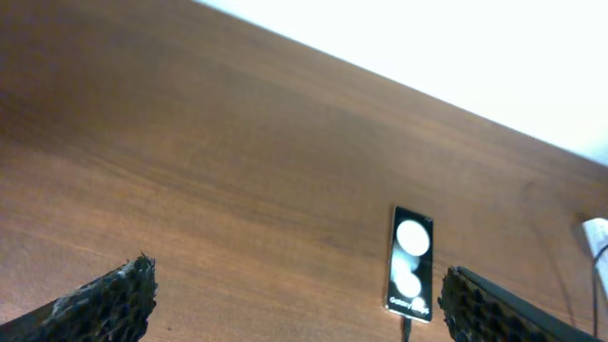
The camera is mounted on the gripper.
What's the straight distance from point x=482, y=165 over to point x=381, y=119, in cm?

23.2 cm.

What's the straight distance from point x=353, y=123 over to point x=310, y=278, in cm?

30.3 cm.

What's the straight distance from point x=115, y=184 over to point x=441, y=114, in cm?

63.1 cm.

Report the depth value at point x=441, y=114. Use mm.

678 mm.

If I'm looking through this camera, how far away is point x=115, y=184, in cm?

40.5 cm.

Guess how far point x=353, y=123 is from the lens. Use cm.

58.6 cm.

